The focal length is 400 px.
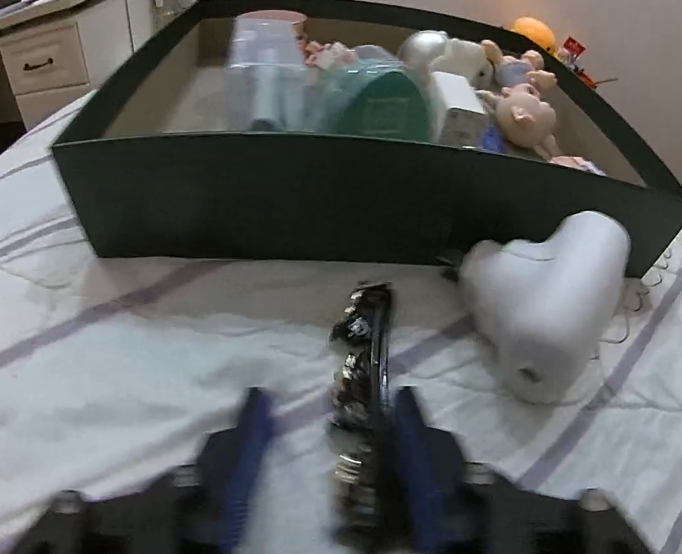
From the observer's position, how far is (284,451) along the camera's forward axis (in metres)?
0.107

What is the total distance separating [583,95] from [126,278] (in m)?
0.291

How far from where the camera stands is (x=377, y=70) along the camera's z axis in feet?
0.439

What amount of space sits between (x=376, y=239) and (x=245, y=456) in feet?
0.299

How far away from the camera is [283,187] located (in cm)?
12.8

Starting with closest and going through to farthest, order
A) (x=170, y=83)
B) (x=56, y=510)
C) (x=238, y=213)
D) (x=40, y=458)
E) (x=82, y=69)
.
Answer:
(x=56, y=510)
(x=40, y=458)
(x=238, y=213)
(x=170, y=83)
(x=82, y=69)

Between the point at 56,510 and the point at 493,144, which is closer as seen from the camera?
the point at 56,510

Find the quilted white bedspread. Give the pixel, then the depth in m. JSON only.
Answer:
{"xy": [128, 364], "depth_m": 0.117}

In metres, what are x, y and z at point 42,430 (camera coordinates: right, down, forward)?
(-0.096, 0.048, 0.096)

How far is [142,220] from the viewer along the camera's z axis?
134 millimetres

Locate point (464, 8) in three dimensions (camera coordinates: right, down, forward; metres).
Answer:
(0.409, -0.879, 1.054)

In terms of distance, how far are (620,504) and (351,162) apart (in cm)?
15.1

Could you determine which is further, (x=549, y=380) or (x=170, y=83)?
(x=170, y=83)

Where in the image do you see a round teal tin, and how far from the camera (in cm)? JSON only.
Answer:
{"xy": [389, 106], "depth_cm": 14.0}

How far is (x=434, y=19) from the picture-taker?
0.277 m

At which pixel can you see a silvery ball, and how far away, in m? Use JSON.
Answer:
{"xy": [422, 47], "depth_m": 0.247}

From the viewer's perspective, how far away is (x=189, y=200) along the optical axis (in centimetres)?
12.9

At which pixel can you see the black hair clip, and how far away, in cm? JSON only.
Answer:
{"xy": [366, 390], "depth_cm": 11.9}

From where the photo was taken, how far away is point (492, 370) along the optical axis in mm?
133

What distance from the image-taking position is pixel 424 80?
256 mm

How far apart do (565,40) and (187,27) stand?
4.519 feet

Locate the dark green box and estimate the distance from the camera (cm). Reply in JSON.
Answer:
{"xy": [311, 207], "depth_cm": 13.5}

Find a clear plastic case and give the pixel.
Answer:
[265, 76]
